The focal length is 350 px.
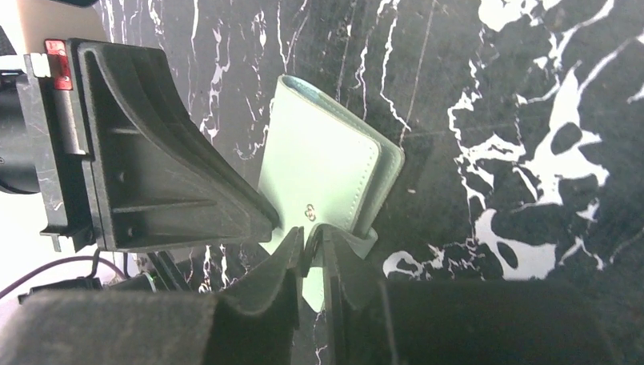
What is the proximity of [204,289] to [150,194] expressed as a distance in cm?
21.0

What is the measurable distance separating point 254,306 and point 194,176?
12.6 centimetres

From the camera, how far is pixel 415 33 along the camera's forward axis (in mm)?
132

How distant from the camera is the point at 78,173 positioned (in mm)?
164

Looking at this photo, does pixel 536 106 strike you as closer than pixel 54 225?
Yes

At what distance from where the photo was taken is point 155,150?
0.170 meters

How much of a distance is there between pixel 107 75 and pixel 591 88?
6.90 inches

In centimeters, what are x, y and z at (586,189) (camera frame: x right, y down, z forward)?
(7.7, 0.2, 10.1)

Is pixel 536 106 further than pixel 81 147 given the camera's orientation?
No

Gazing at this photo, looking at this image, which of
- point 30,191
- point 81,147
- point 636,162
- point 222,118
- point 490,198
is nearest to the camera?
point 636,162

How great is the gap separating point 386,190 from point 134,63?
137 mm

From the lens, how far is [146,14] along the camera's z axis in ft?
1.110

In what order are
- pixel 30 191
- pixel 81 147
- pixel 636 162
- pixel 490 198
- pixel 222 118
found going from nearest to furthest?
pixel 636 162 < pixel 490 198 < pixel 81 147 < pixel 30 191 < pixel 222 118

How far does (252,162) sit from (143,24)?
0.224 metres

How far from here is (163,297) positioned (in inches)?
1.33

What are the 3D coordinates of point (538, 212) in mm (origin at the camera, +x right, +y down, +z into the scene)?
(70, 10, 112)

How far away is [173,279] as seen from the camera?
0.435m

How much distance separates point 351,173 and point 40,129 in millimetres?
136

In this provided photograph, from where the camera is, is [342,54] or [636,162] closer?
[636,162]

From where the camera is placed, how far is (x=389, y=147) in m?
0.147

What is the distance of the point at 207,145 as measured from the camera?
0.196 meters

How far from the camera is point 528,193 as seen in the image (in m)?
0.113

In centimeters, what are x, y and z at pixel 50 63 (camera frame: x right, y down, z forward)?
(-11.1, -4.8, 14.0)
